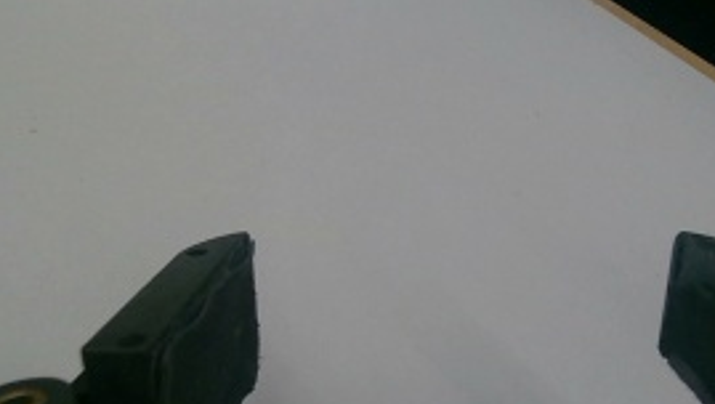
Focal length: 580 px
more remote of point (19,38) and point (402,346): Point (19,38).
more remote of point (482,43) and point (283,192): Point (482,43).
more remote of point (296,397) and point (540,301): Point (540,301).
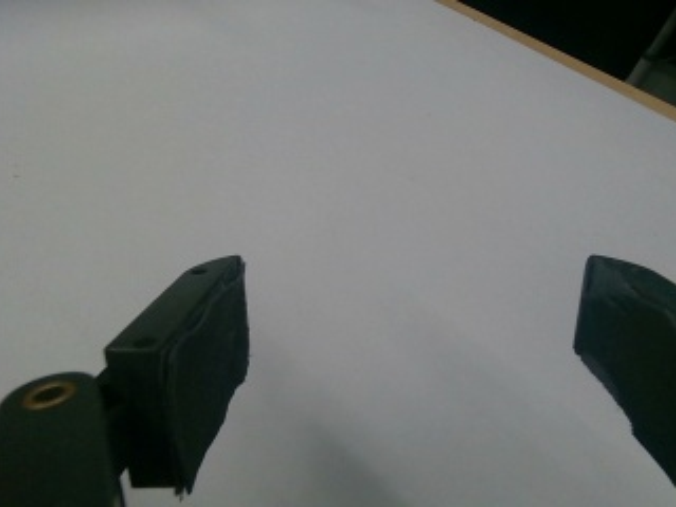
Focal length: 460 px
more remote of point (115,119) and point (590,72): Point (590,72).
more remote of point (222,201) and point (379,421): Point (222,201).
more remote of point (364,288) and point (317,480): Point (364,288).
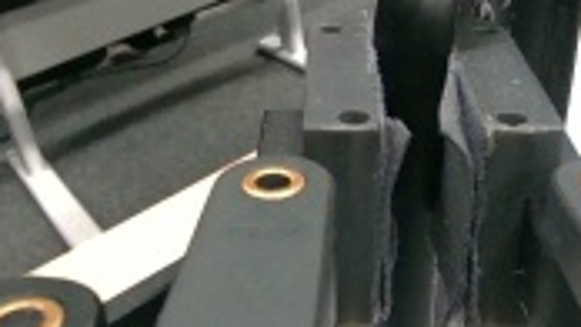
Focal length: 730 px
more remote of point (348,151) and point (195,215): Point (195,215).
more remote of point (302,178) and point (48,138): Point (48,138).
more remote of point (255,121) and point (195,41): Point (195,41).
